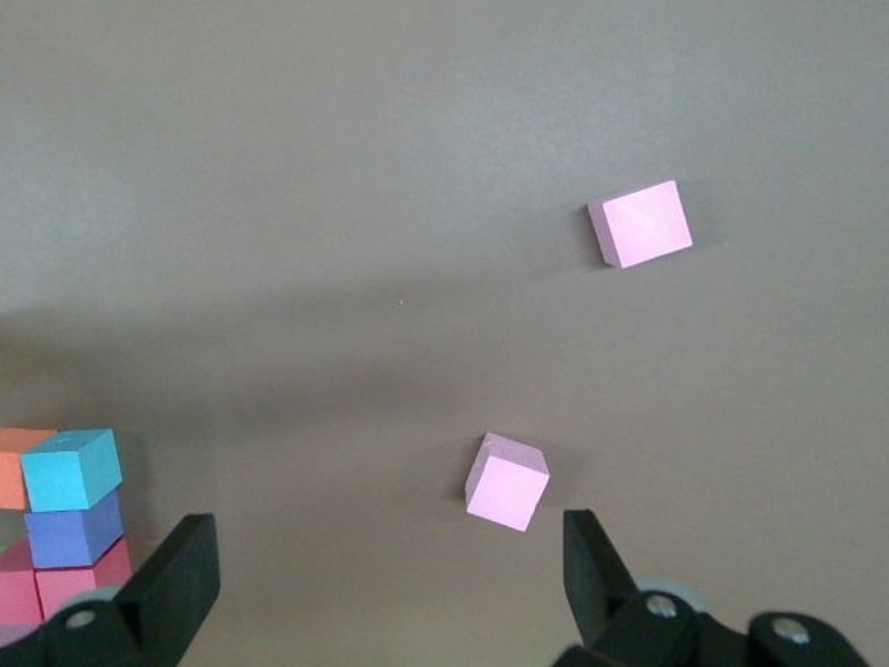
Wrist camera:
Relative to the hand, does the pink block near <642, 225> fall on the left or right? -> Confirmed: right.
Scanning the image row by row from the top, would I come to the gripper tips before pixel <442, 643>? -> Yes.
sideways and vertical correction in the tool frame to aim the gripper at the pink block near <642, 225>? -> It's 192mm to the right and 87mm up.
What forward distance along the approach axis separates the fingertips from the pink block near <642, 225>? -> I'd say 341mm.
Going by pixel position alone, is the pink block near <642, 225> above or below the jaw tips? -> The pink block near <642, 225> appears above the jaw tips in the picture.
